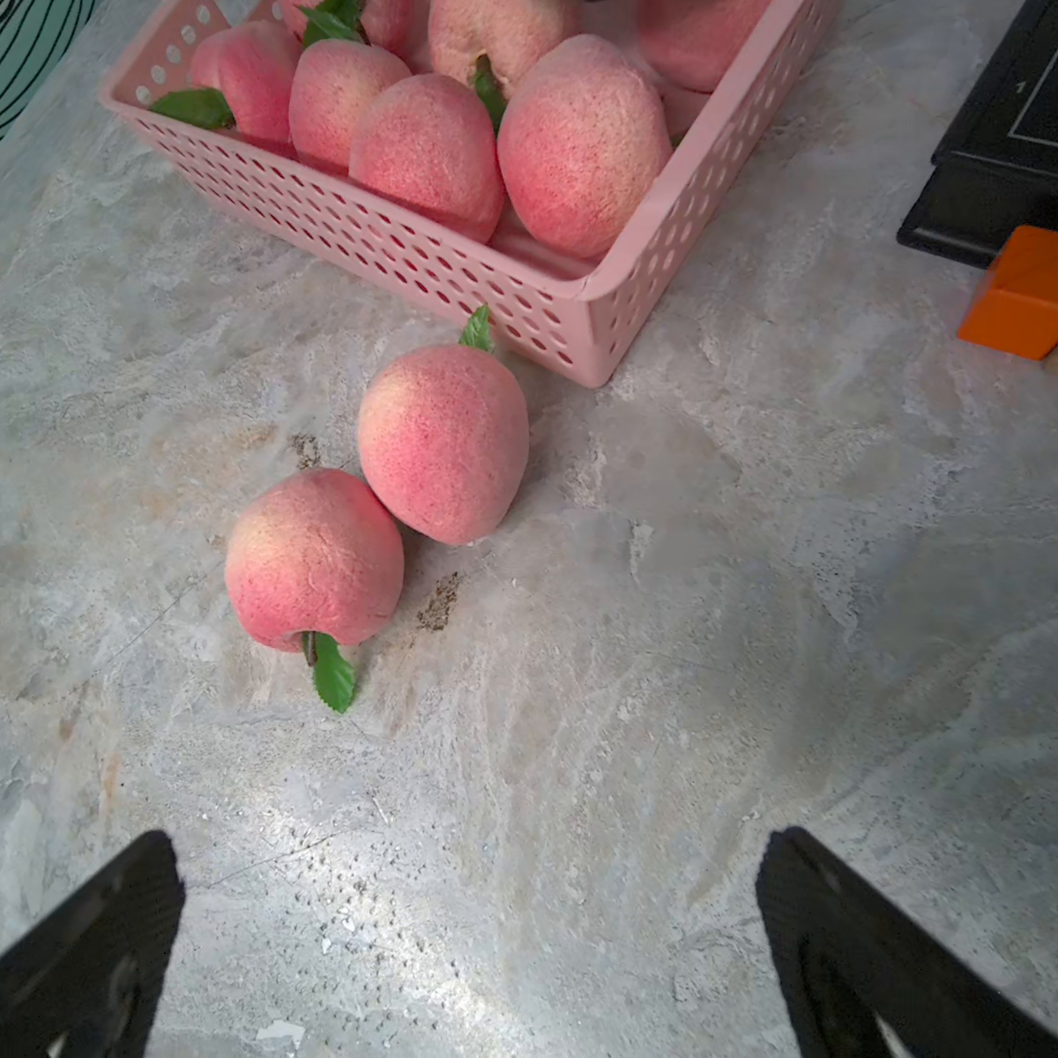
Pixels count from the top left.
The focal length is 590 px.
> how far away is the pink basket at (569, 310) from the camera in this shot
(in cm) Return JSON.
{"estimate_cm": 22.2}
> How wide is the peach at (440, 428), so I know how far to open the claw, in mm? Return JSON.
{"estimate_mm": 70}
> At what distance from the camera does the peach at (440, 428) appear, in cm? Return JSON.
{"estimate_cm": 22.8}
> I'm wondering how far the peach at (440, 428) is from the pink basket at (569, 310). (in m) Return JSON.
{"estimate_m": 0.063}
